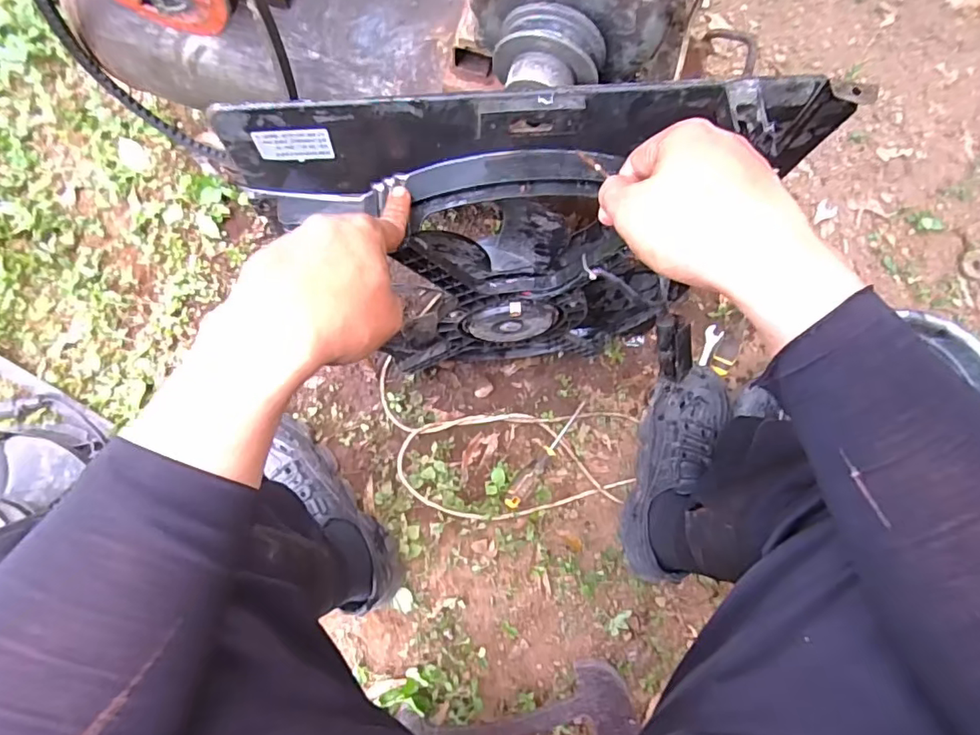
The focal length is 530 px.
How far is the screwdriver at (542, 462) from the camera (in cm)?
76.0
